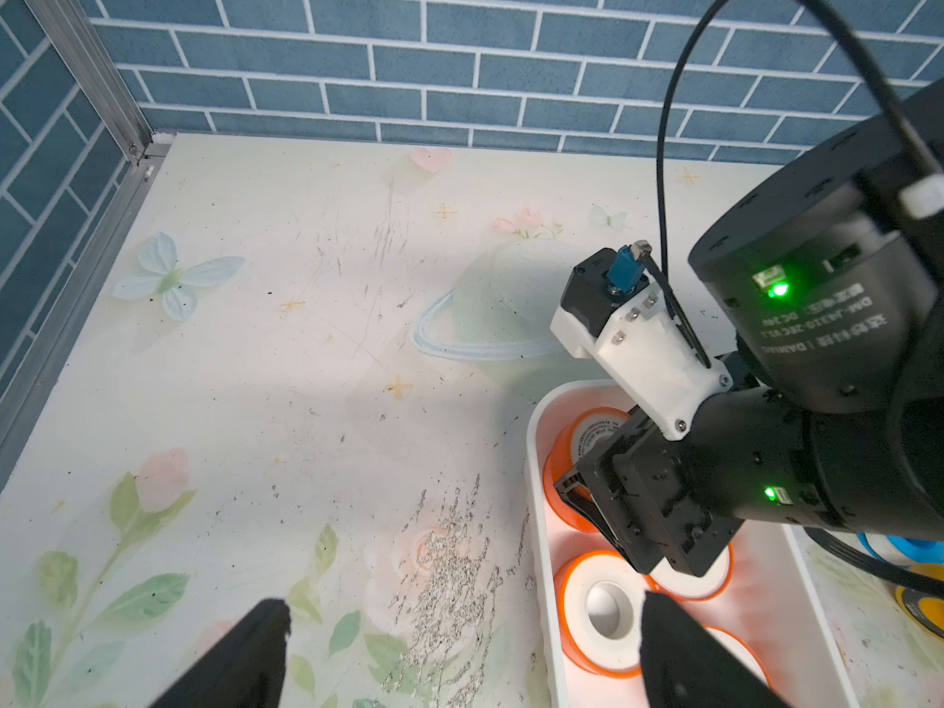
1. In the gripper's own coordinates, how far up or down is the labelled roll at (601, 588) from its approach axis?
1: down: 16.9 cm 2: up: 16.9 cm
1
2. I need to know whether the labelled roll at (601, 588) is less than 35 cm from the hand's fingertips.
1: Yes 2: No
1
